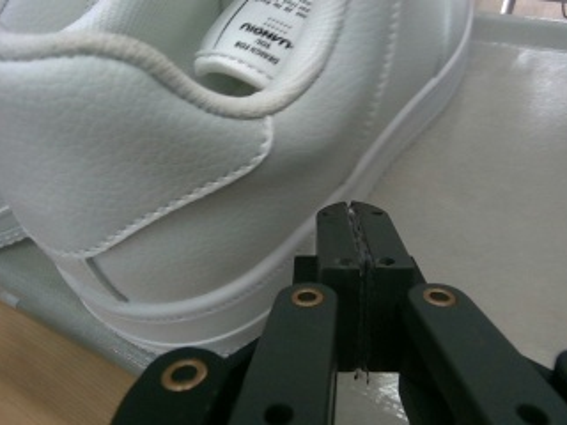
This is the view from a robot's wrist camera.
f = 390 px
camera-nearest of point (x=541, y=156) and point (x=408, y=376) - Point (x=408, y=376).
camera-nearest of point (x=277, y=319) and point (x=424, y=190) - Point (x=277, y=319).
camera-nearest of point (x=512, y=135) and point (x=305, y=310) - Point (x=305, y=310).
